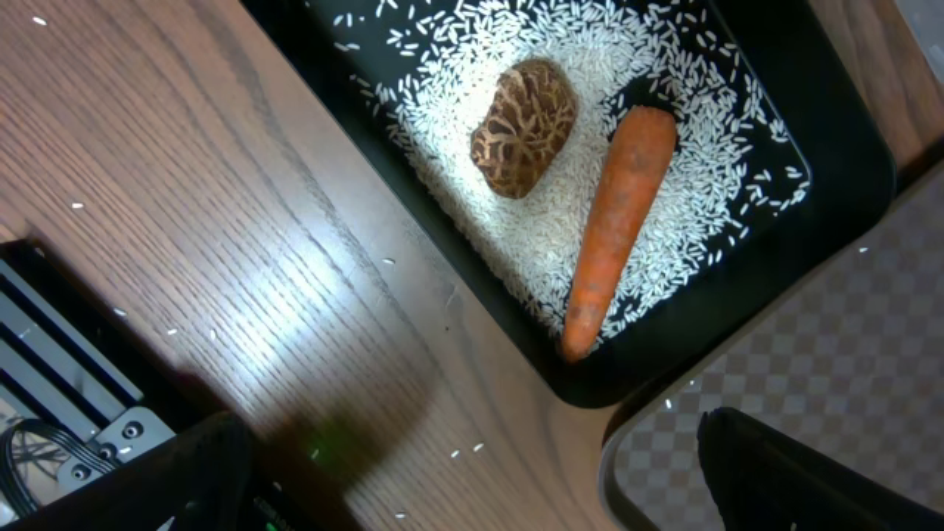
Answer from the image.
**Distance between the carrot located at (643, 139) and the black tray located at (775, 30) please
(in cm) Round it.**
Roughly 8 cm.

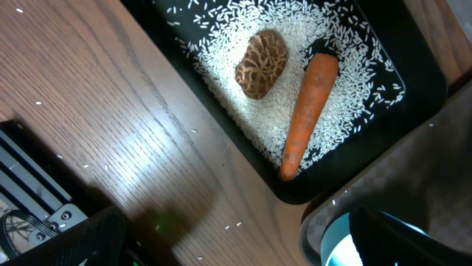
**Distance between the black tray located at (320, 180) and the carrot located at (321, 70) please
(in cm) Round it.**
Roughly 12 cm.

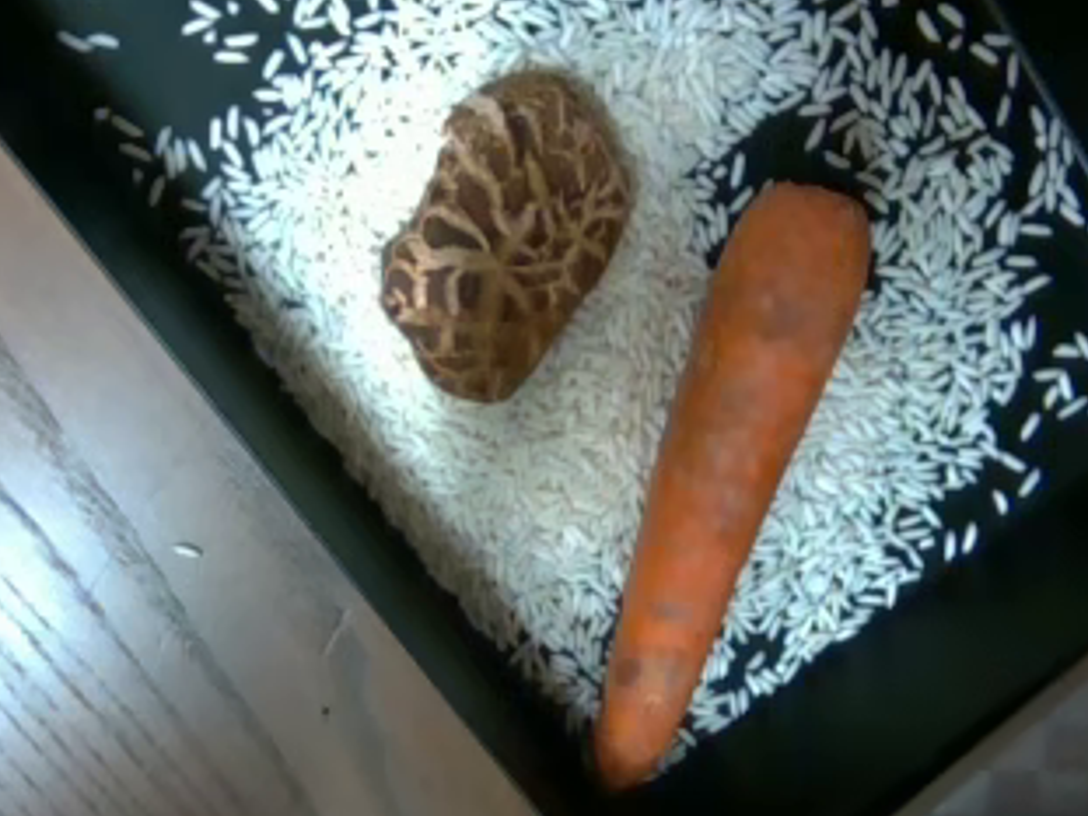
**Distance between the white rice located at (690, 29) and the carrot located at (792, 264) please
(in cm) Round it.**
Roughly 6 cm.

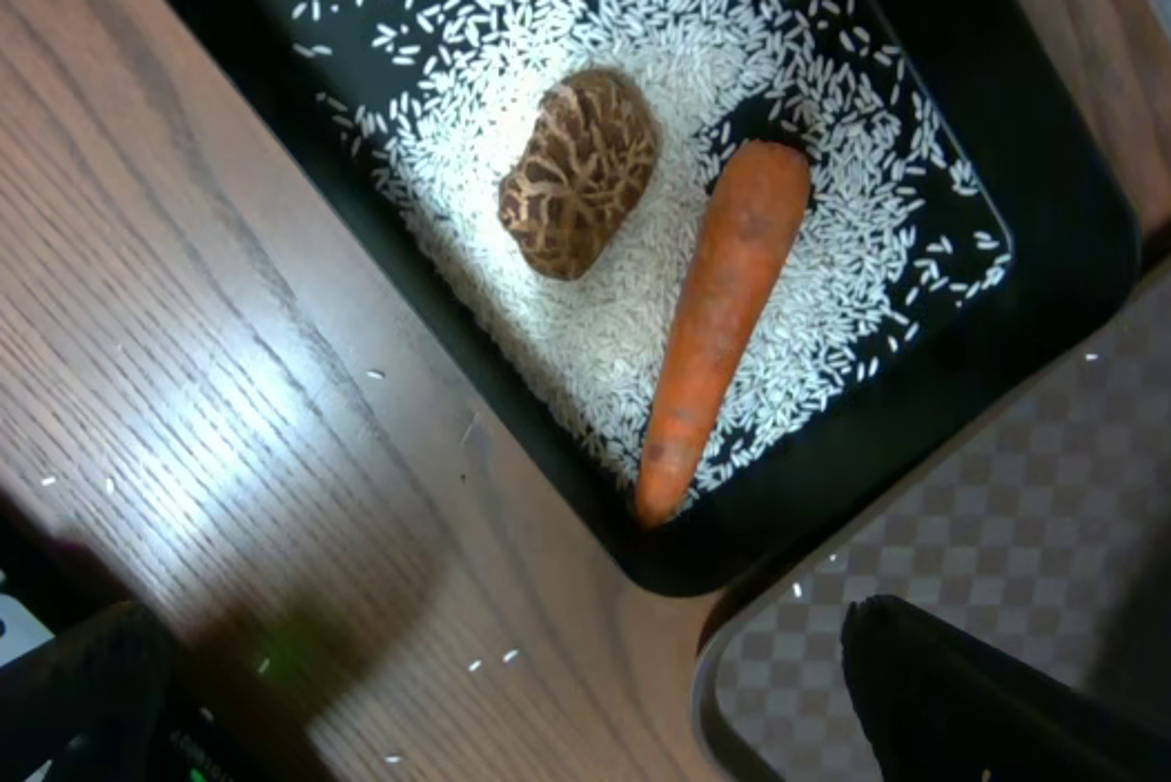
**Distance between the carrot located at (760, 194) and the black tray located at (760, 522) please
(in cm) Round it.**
Roughly 12 cm.

